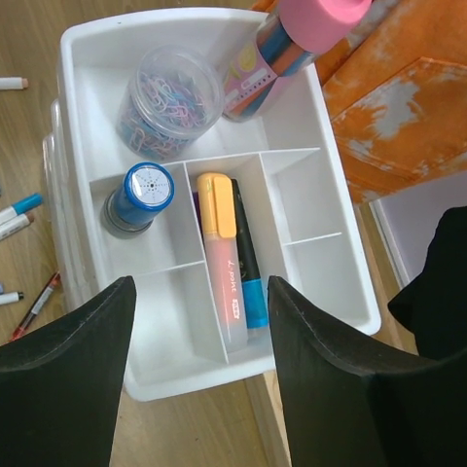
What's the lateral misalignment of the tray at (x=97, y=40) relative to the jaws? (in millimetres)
Maybe 68 millimeters left.

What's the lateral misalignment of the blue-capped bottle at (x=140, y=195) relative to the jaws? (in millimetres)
Maybe 32 millimeters left.

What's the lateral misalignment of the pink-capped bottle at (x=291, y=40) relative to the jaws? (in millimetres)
Maybe 52 millimeters right.

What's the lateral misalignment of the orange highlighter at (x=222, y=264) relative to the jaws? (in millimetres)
Maybe 11 millimeters right.

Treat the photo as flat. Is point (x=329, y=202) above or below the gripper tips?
Point (x=329, y=202) appears above the gripper tips in the photo.

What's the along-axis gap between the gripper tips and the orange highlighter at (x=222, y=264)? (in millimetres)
Roughly 64 millimeters.

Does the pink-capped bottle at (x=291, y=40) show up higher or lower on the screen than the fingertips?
The pink-capped bottle at (x=291, y=40) is higher in the picture.

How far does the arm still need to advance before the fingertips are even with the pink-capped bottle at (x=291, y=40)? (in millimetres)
Approximately 153 millimeters.

